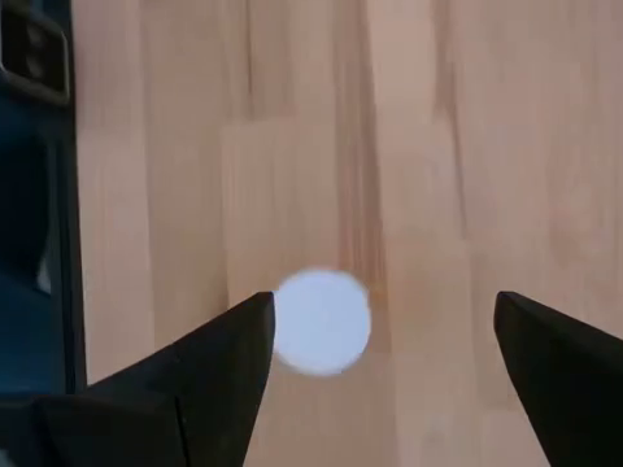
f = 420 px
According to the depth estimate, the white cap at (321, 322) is 17.6 centimetres from the camera.
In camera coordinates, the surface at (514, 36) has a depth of 23.2 centimetres.
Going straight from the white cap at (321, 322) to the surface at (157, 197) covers 13.9 centimetres.
